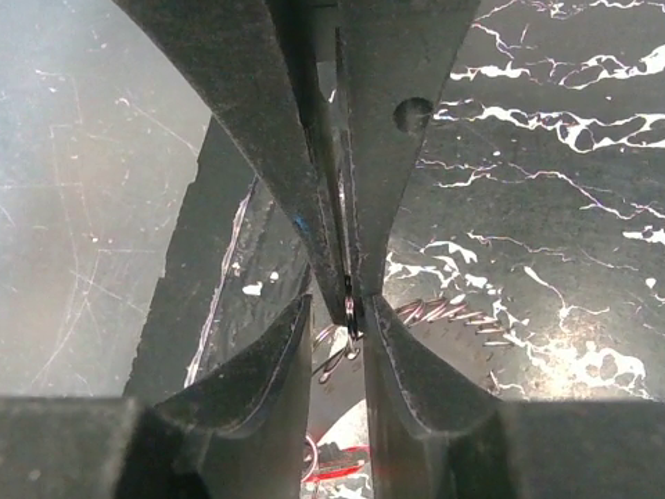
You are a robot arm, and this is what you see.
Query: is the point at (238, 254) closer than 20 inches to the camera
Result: yes
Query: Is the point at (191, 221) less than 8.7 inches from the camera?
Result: no
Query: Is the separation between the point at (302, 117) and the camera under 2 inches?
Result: no
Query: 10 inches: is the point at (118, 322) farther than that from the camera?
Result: yes
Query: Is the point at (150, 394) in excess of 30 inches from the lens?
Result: no
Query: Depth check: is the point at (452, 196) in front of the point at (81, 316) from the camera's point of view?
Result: yes
